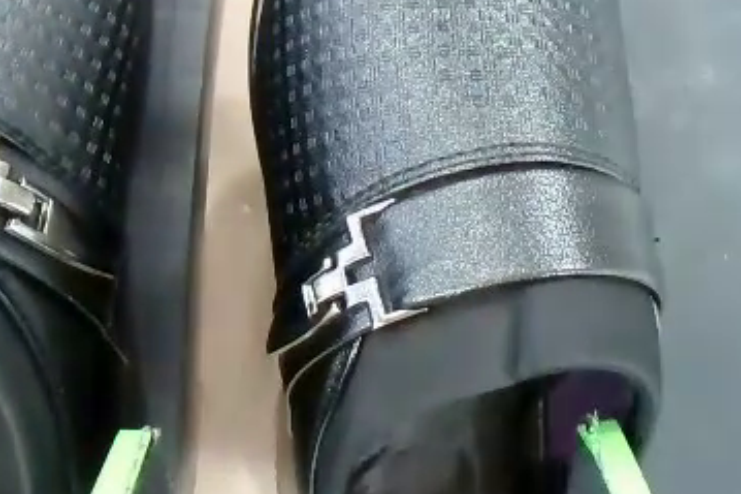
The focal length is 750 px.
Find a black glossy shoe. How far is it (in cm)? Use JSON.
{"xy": [442, 114], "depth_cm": 14.0}
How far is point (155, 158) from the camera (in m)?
0.202
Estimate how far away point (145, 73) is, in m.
0.188
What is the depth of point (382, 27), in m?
0.149
